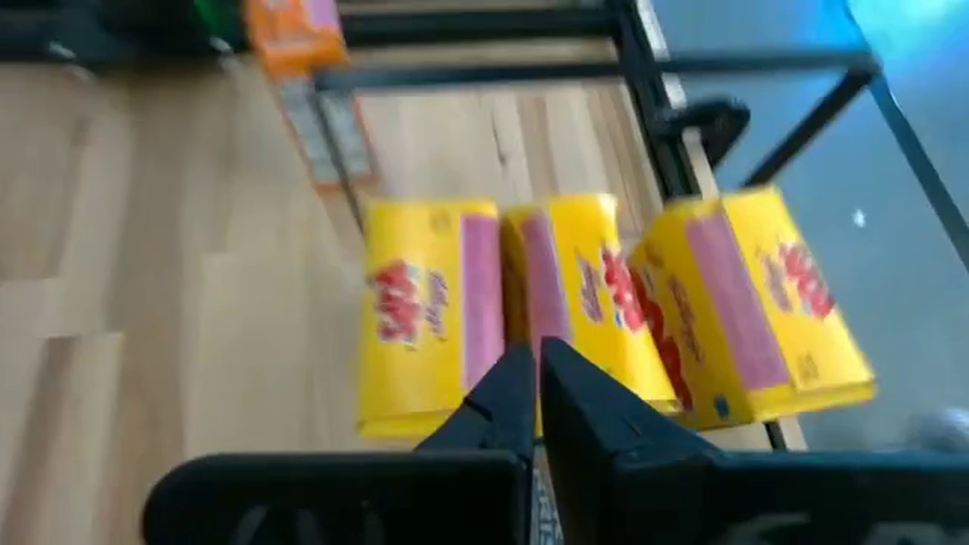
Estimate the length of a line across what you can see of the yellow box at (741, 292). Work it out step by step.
Real span ~ 6.8 cm
Endpoints: (710, 200), (782, 415)
Apparent span = sqrt((782 - 710)**2 + (415 - 200)**2) = 227 px
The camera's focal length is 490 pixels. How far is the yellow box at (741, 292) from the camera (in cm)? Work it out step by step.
Distance = focal length * real span / apparent span = 490 * 6.8 / 227 = 14.7 cm
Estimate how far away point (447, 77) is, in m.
0.17
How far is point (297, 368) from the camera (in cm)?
29.7
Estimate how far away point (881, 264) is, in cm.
138.1
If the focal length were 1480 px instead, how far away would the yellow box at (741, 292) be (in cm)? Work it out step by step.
Distance = focal length * real span / apparent span = 1480 * 6.8 / 227 = 44.3 cm
